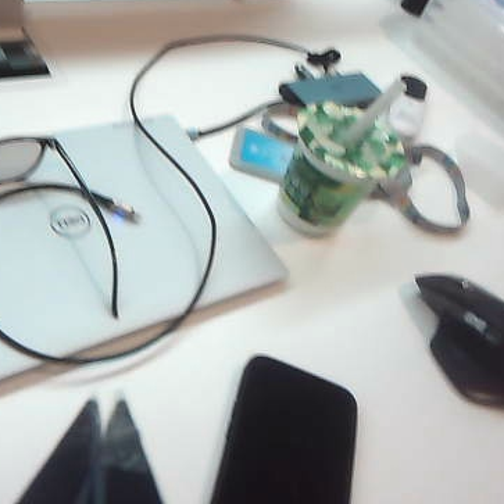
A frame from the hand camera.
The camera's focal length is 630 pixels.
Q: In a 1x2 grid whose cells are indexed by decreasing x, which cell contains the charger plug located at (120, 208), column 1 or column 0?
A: column 1
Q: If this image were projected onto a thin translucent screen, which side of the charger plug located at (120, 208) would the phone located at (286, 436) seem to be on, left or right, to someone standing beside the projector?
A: right
